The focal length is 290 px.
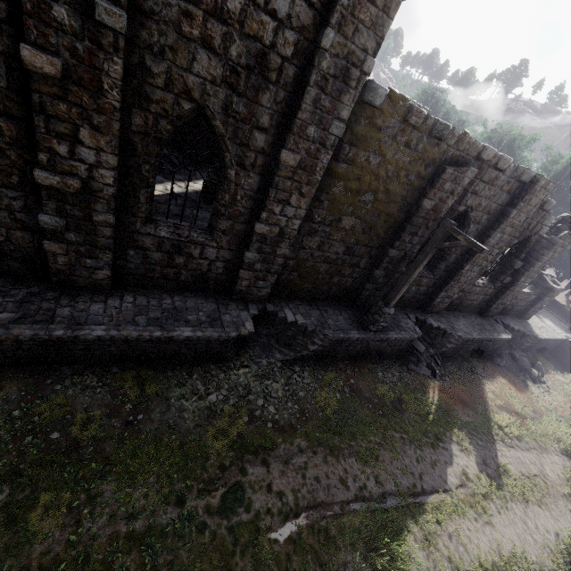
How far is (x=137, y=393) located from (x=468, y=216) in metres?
12.7

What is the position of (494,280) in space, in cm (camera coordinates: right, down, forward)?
(1132, -27, 1545)

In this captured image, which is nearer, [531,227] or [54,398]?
[54,398]

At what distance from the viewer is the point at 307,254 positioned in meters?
9.69

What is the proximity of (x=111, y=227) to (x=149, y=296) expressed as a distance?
2.37 m

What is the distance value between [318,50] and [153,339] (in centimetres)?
749

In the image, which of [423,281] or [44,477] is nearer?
[44,477]

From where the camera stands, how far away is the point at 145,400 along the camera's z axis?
690 cm

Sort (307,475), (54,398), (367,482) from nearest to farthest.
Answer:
(54,398), (307,475), (367,482)

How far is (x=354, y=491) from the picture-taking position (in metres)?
7.32

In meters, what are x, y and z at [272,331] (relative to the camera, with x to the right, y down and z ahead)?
(-0.46, 1.64, 10.17)

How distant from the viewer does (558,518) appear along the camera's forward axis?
929 centimetres

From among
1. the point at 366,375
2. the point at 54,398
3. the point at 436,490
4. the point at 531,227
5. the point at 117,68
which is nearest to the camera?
the point at 117,68

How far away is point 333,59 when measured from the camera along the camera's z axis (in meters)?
5.94

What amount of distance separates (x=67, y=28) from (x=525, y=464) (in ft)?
57.5

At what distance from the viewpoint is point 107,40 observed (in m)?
4.69

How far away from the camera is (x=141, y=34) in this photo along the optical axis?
4.98 meters

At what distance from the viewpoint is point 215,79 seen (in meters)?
5.75

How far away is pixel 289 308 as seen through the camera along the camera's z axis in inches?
409

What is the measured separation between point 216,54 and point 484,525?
44.0 ft

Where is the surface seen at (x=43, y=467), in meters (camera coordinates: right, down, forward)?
(-4.40, 3.31, 5.18)

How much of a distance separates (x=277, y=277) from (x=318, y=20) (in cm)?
662

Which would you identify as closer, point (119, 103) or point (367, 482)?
point (119, 103)
